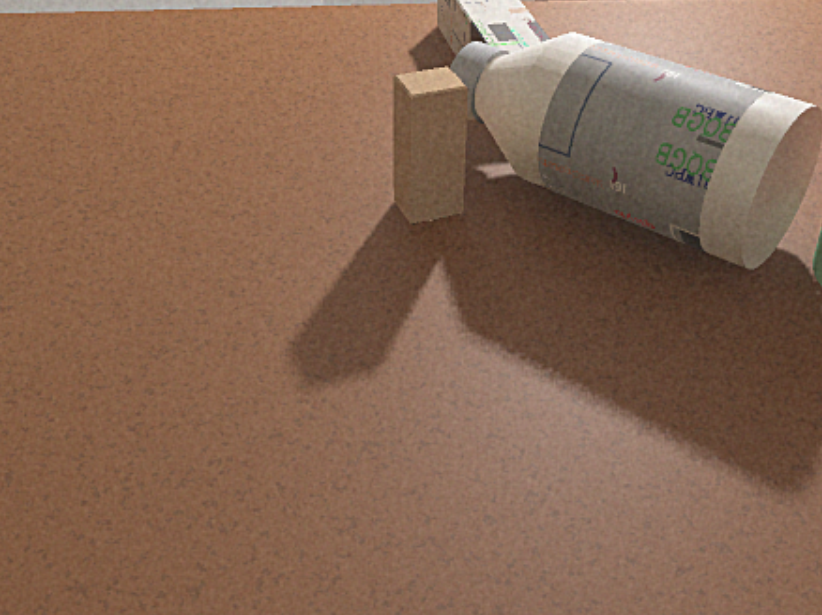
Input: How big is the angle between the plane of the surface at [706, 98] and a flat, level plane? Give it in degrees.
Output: approximately 16 degrees
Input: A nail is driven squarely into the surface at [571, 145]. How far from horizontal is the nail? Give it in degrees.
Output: approximately 11 degrees
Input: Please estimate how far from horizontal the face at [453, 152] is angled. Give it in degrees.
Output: approximately 90 degrees
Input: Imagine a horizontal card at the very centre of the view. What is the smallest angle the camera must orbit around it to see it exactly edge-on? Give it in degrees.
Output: approximately 38 degrees
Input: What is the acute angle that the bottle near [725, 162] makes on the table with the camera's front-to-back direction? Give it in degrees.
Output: approximately 51 degrees
